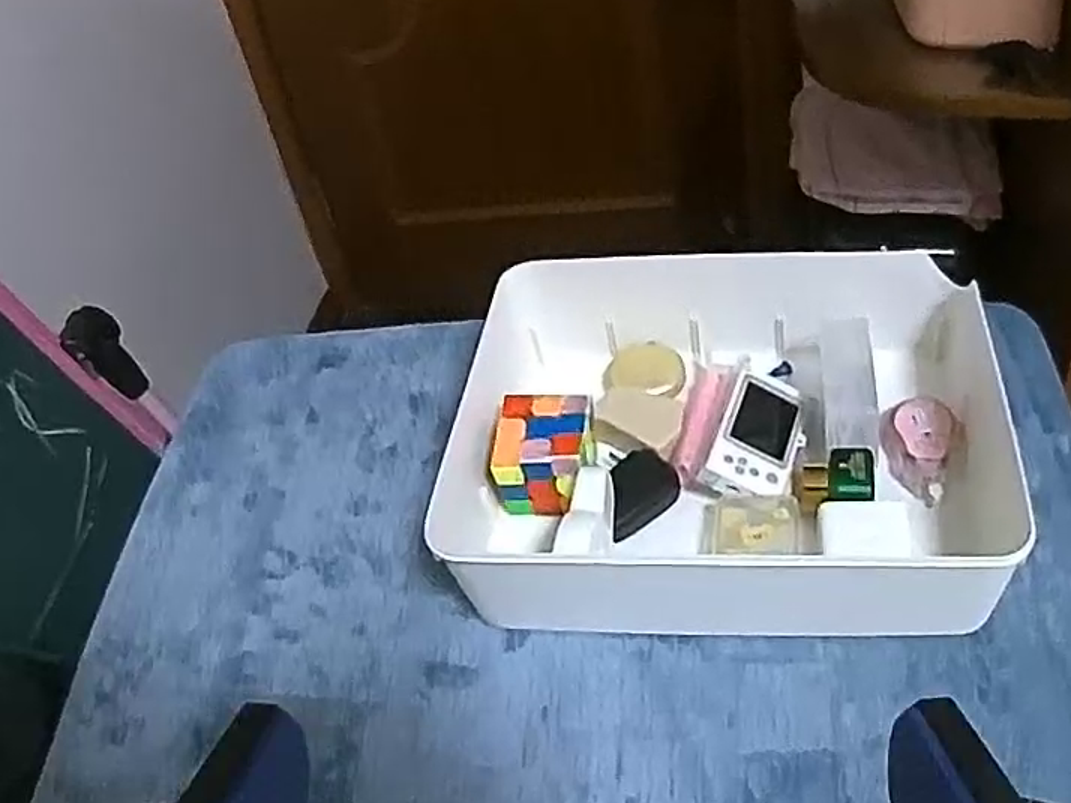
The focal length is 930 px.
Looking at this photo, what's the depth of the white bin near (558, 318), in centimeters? It's 62.1 centimeters away.
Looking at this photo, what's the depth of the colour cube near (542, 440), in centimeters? It's 52.7 centimeters away.
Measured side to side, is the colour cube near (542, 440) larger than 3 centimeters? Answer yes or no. yes
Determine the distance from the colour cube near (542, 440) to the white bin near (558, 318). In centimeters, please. The distance is about 12.6 centimeters.
